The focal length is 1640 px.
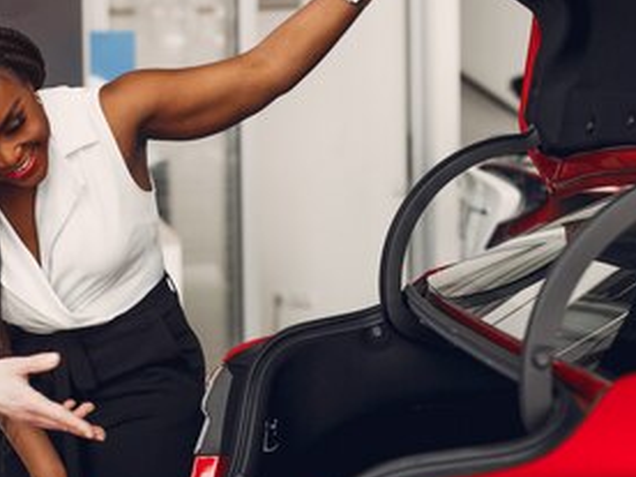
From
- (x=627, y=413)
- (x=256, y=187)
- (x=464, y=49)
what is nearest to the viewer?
(x=627, y=413)

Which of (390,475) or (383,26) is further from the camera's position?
(383,26)

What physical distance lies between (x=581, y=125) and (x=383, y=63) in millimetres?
7459

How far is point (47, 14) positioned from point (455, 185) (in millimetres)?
3706

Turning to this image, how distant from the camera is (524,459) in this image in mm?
1627

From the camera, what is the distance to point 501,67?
12.0 m

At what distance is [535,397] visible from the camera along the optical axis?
172 centimetres

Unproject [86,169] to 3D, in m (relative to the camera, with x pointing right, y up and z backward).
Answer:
(-0.38, 0.11, -2.67)

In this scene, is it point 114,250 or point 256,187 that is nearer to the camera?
point 114,250

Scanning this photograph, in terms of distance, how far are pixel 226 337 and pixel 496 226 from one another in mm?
3785

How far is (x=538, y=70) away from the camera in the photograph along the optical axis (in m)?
2.48

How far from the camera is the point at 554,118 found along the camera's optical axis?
7.90ft

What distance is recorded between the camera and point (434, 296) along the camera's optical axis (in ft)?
8.66

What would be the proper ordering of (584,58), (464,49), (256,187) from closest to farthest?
(584,58)
(256,187)
(464,49)

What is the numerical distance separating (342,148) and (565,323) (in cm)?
751

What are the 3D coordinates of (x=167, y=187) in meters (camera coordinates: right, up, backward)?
(-0.85, 0.28, -9.21)

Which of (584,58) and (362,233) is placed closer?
(584,58)

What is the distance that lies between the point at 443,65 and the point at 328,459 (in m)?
7.18

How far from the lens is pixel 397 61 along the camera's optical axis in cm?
975

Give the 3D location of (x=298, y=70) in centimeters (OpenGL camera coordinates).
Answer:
(-3, 29, -281)

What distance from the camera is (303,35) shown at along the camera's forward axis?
2.79 m

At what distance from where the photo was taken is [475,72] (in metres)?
12.1

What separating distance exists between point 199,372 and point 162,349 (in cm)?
12
